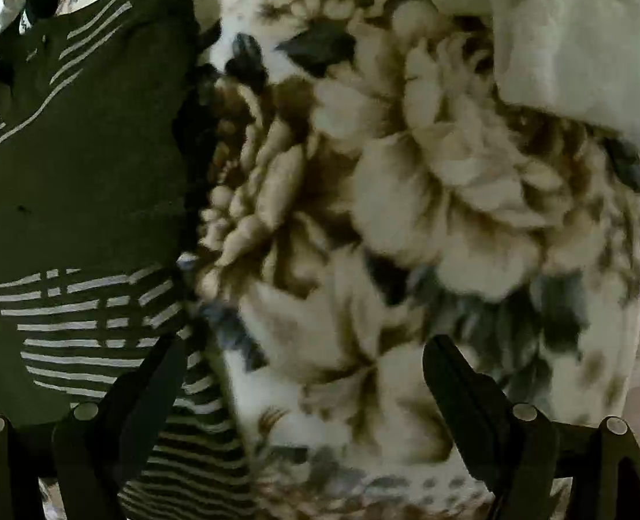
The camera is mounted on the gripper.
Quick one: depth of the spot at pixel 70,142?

Estimated at 28.0 centimetres.

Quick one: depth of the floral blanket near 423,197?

Estimated at 22.0 centimetres.

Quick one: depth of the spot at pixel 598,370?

Estimated at 20.1 centimetres.

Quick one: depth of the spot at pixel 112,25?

Estimated at 25.0 centimetres.

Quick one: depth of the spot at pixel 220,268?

Estimated at 25.8 centimetres.

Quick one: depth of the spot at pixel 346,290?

Estimated at 23.8 centimetres.

